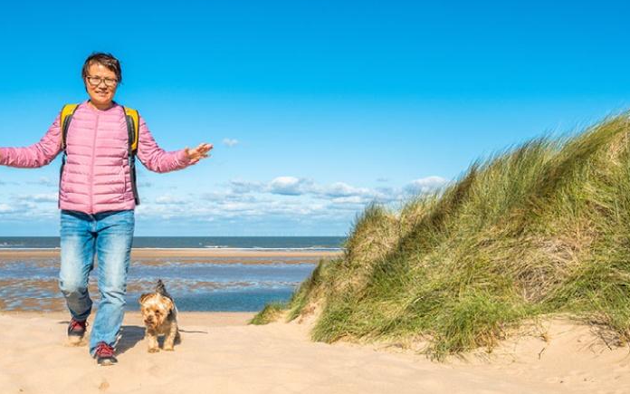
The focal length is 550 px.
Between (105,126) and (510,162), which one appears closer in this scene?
(105,126)

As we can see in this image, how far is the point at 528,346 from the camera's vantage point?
4995mm

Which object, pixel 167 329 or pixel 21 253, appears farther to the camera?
pixel 21 253

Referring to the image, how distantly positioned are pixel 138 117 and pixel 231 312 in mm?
10771

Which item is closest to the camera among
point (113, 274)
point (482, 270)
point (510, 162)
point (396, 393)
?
point (396, 393)

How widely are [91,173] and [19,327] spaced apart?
255cm

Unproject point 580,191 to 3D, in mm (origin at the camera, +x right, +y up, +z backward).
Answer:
(2918, 55, -6210)

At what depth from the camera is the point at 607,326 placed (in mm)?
4743

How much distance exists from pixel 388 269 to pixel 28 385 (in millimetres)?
4473

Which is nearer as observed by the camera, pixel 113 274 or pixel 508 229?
pixel 113 274

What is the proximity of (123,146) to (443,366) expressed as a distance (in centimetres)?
331

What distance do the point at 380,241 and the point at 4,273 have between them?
21.8m

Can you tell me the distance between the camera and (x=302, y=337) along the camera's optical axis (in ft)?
26.2

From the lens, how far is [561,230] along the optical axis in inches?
236

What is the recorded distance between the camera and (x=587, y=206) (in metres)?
6.10

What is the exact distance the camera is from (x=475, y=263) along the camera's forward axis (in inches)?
242

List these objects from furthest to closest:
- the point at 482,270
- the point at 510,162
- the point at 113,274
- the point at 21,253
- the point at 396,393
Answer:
the point at 21,253 > the point at 510,162 > the point at 482,270 > the point at 113,274 > the point at 396,393

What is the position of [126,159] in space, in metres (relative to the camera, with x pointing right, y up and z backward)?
(-1.53, 0.30, -4.46)

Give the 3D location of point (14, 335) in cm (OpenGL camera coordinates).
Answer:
(-289, -133, -520)

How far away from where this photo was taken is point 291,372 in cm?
406

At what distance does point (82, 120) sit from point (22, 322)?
3.27 meters

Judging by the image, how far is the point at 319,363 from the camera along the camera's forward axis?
4.53 metres

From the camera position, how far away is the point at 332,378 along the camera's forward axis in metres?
3.99
